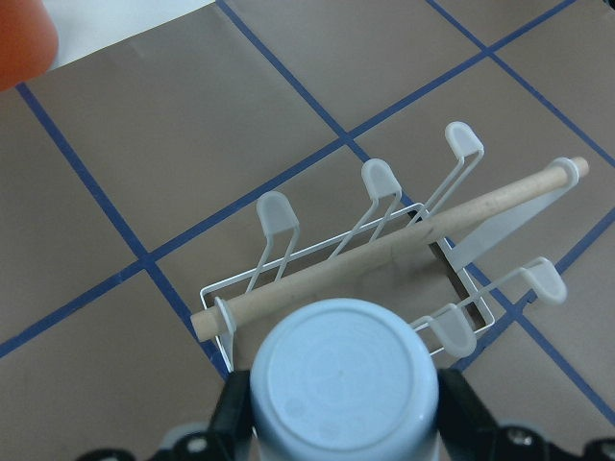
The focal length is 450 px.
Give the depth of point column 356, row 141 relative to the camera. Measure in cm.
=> 47.5
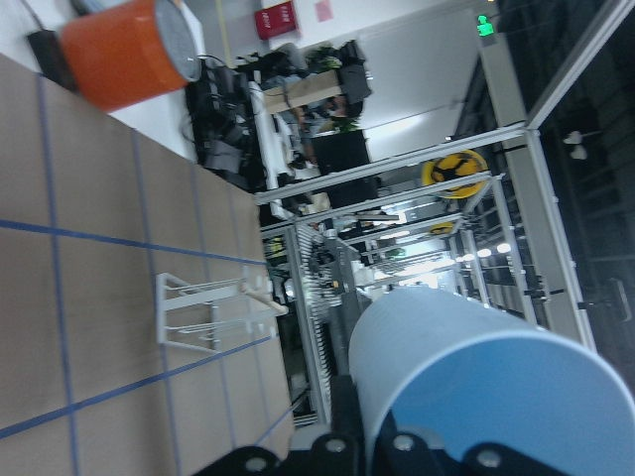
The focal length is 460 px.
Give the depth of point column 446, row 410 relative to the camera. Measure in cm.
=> 19.0
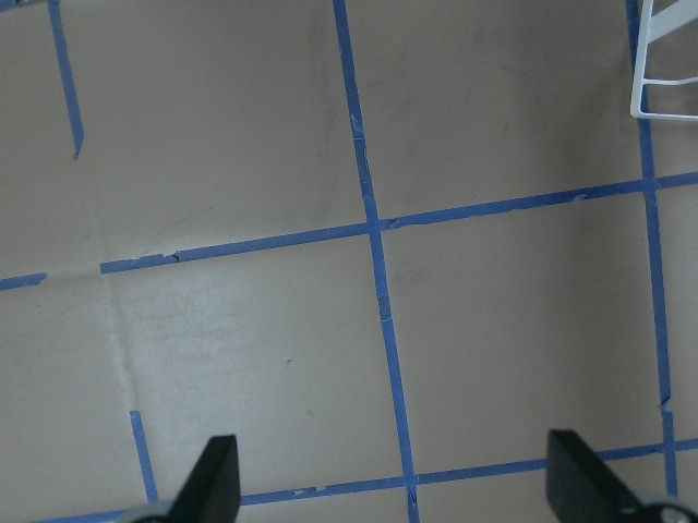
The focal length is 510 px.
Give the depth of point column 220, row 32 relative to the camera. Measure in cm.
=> 43.0
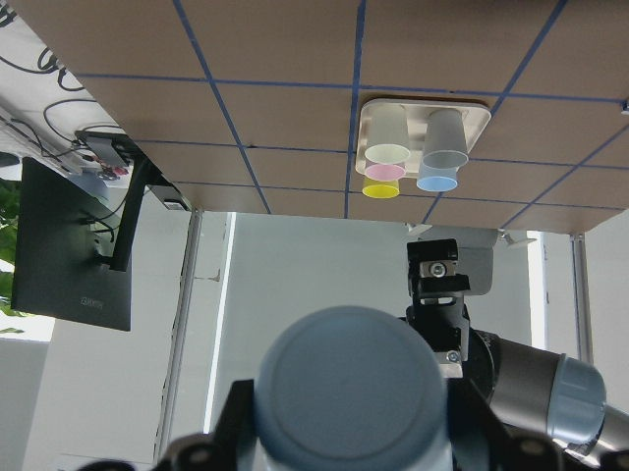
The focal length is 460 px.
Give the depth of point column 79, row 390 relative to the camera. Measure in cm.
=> 238.2
